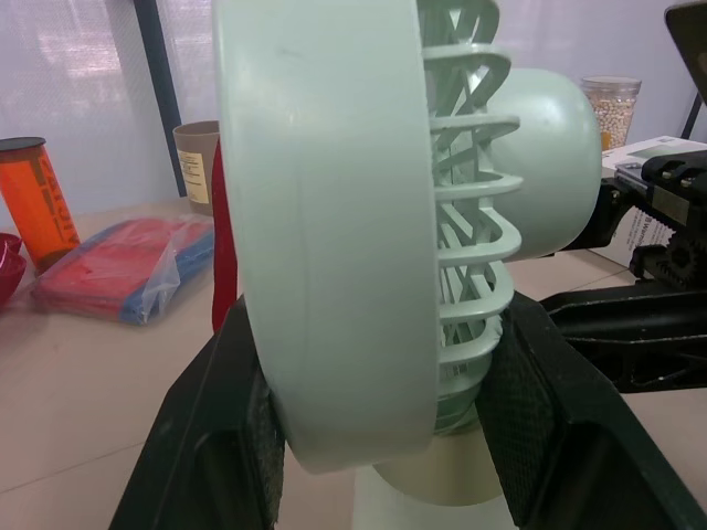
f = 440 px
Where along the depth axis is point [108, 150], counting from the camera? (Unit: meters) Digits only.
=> 0.634
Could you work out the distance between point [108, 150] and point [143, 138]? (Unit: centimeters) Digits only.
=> 5.1
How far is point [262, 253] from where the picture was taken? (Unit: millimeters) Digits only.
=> 56
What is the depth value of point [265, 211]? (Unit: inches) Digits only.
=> 2.2
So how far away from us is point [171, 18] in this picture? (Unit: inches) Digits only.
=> 24.3
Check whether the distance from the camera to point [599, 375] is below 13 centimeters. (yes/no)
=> yes
